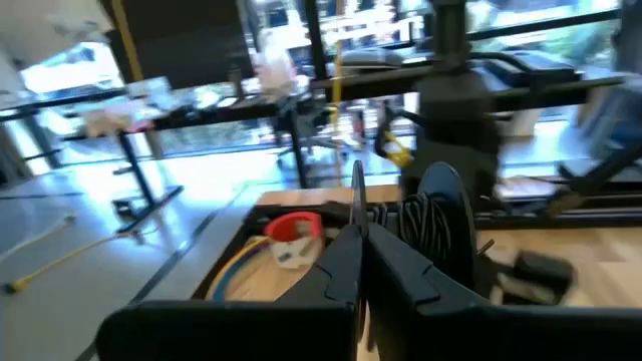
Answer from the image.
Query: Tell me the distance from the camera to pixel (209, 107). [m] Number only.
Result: 1.98
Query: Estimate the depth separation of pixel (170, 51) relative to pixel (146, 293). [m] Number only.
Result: 1.36
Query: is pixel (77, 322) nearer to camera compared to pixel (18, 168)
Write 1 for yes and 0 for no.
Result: 1
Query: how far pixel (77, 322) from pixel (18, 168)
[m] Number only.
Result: 3.09
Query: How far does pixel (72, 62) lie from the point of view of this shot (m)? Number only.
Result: 3.36
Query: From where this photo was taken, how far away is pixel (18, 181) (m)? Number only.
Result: 3.78
